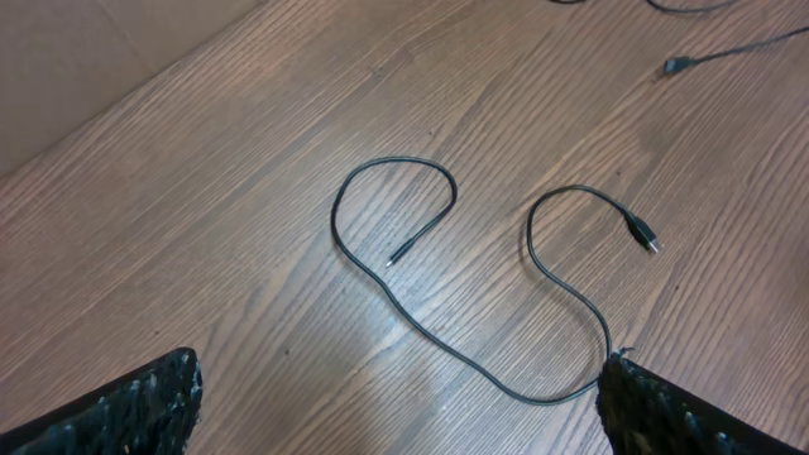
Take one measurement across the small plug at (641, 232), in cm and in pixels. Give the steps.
Real size ≈ 4.9 cm
Edges: (626, 217), (659, 250)
Apparent size = sqrt((659 - 626)^2 + (250 - 217)^2) = 47 px
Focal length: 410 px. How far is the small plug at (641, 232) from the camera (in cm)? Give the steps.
Depth = focal length * real size / apparent size = 410 * 4.9 / 47 = 42.7 cm
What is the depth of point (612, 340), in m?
0.408
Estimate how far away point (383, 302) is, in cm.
40.1
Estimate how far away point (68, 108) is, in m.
0.405
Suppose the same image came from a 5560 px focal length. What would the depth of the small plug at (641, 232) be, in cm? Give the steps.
Depth = focal length * real size / apparent size = 5560 * 4.9 / 47 = 579.7 cm
